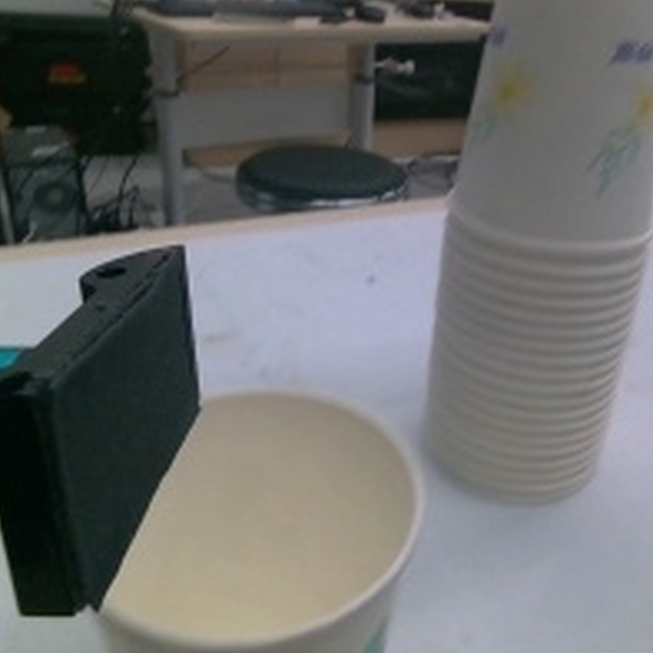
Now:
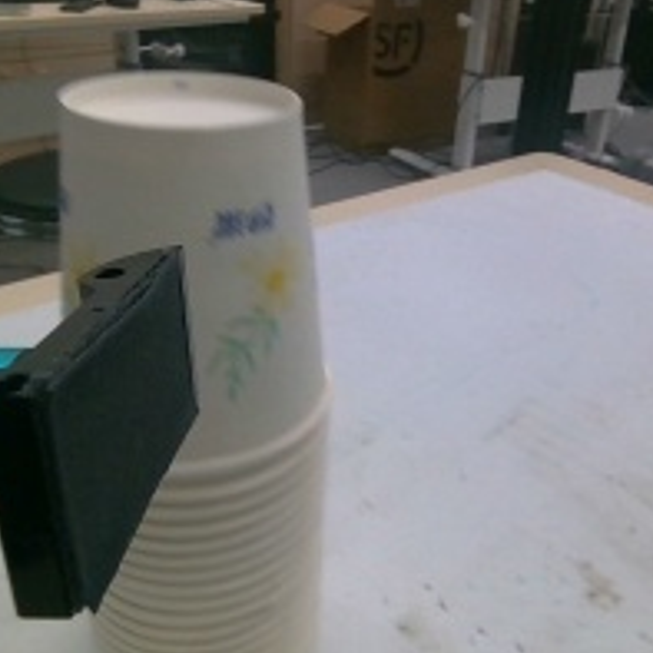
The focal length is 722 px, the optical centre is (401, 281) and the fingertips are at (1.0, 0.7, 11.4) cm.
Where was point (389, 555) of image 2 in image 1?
out of view
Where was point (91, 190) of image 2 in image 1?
[523, 29]
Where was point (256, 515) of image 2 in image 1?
[595, 302]
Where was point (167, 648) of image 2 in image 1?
[499, 409]
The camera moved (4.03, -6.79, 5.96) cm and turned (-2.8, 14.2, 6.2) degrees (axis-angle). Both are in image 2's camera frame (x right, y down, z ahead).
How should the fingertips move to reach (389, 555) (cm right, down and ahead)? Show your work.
Match in image 1: out of view, so can't triangulate
Depth by eye ≈ 28.0 cm
Right of the camera = (x - centre x) * depth / focal length = (389 - 401) * 28.0 / 722 = -0.5 cm
Down from the camera = (y - centre y) * depth / focal length = (555 - 281) * 28.0 / 722 = 10.6 cm
Offset = (right, down, depth) - fingertips = (-0.5, 10.6, 28.0) - (1.0, 0.7, 11.4) = (-1.5, 9.9, 16.6) cm
Between the fingers? no
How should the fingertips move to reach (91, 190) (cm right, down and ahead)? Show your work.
Match in image 1: (523, 29)
Lens distortion: small
Without the rotation = (523, 29) rotated by (2.8, -14.2, -6.2) degrees = (313, -12)
Parallax in x = 313 - 91 = 222 px
Pixels from centre = 313 - 401 = -88 px
Depth = (focal length * move right - pixels from centre * move ahead) / parallax = (722 * 4.03 - (-88) * 5.96) / 222 = (2909.66 - (-524.48)) / 222 = 3434.14 / 222 = 15.5 cm
Right of the camera = (x - centre x) * depth / focal length = (91 - 401) * 15.5 / 722 = -6.7 cm
Down from the camera = (y - centre y) * depth / focal length = (190 - 281) * 15.5 / 722 = -2.0 cm
Offset = (right, down, depth) - fingertips = (-6.7, -2.0, 15.5) - (1.0, 0.7, 11.4) = (-7.7, -2.7, 4.1) cm
Between the fingers? no
